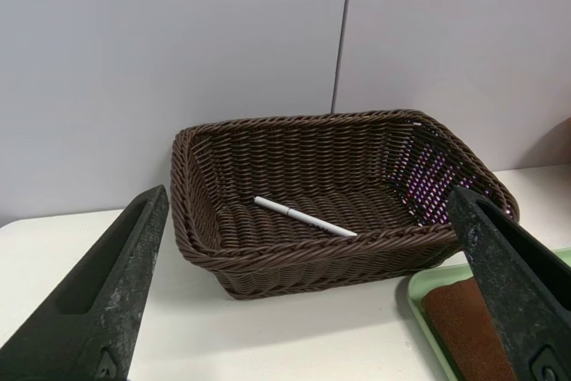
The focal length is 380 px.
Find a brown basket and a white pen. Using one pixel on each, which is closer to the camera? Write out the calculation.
Brown basket: pixel (335, 256), depth ~ 29.0 cm
White pen: pixel (303, 217), depth ~ 42.9 cm
Comparison: 29.0 < 42.9
Closer to the camera: brown basket
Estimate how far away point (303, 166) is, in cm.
45.1
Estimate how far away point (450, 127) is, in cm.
48.0
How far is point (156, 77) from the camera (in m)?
0.372
